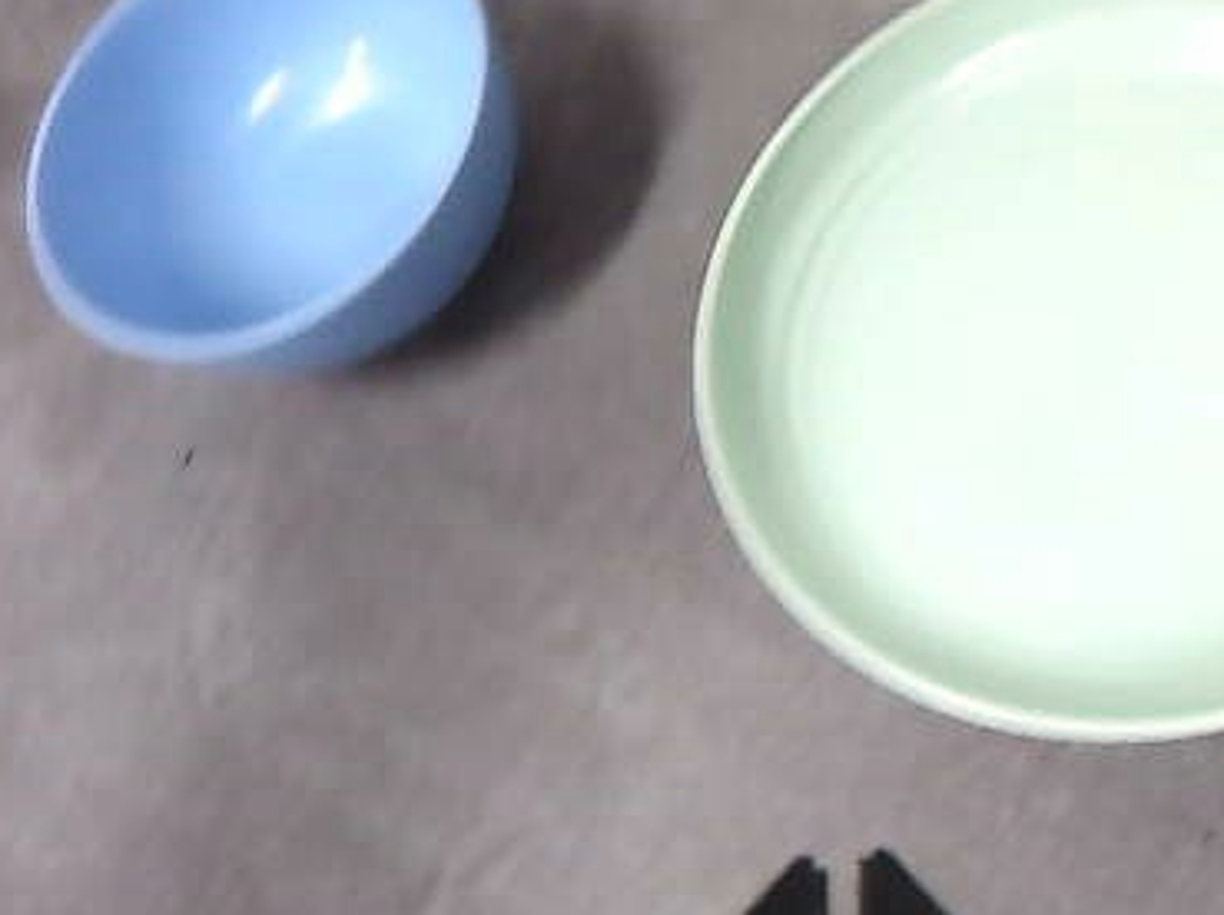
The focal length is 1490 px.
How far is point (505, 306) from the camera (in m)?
0.415
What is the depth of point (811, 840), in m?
0.342
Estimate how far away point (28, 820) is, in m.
0.401
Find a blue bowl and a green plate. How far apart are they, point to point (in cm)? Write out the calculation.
Blue bowl: at (270, 134), depth ≈ 43.3 cm
Green plate: at (1156, 329), depth ≈ 35.4 cm
Difference across the image ≈ 24.8 cm
Depth difference = 43.3 − 35.4 = 7.9 cm
Total distance = √(difference across the image² + depth difference²) = √(24.8² + 7.9²) = 26.0 cm
